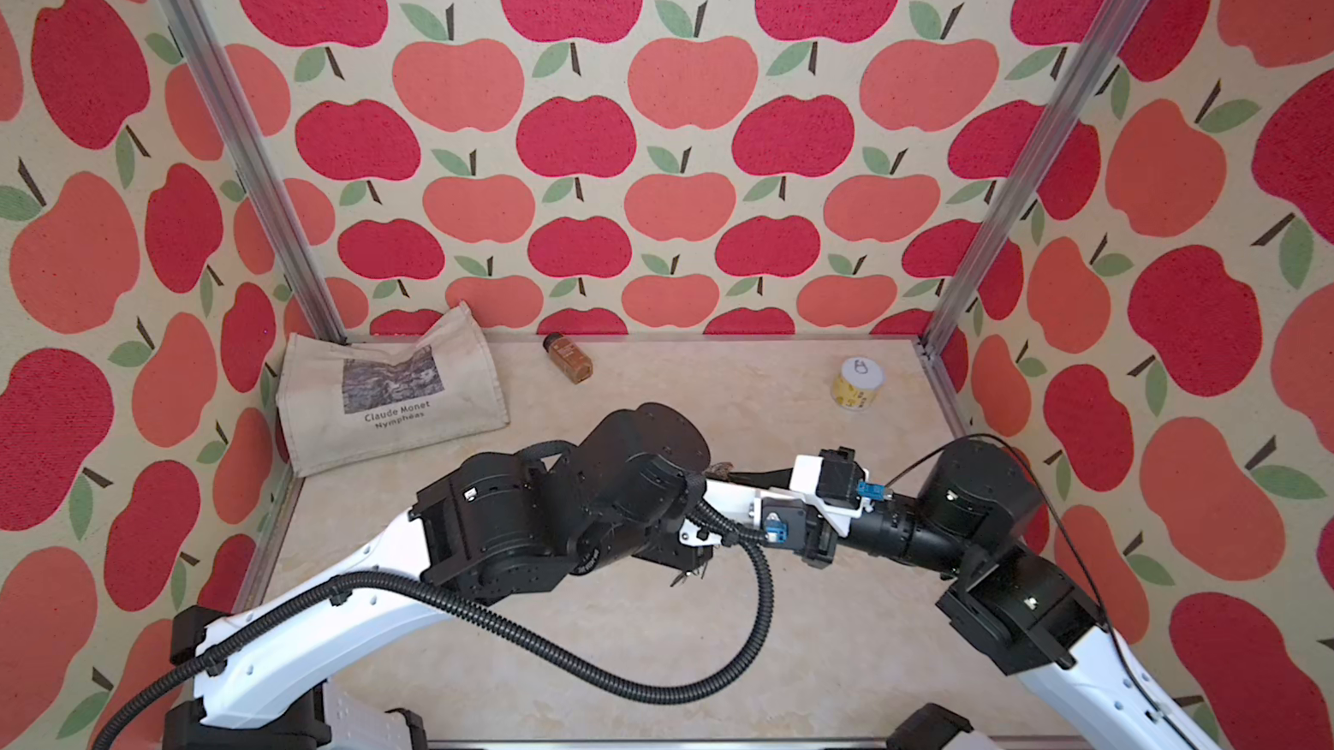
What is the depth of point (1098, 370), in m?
0.85
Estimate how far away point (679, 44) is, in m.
0.89
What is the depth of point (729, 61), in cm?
90.2
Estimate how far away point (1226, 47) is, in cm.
69.0
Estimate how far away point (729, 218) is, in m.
1.09
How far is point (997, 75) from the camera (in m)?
0.90
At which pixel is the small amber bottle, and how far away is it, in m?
(567, 354), 1.160 m
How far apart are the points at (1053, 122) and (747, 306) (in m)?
0.54
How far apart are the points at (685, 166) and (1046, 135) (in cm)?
53.0
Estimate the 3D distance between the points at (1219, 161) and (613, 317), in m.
0.87
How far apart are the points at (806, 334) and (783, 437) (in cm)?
29.3
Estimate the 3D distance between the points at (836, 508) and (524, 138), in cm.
76.3
